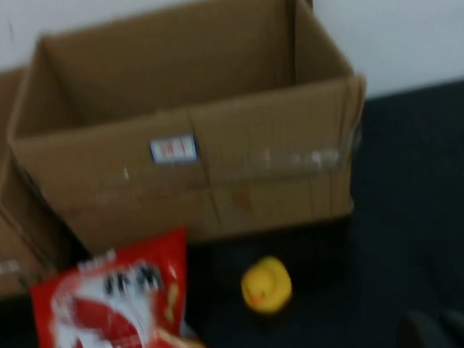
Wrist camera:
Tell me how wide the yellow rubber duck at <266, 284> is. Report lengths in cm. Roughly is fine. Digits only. 5
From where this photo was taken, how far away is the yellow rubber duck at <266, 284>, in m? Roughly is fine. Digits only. 0.46
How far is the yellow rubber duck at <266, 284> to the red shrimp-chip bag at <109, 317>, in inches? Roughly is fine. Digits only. 6
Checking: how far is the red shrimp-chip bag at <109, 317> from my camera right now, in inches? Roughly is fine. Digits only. 17
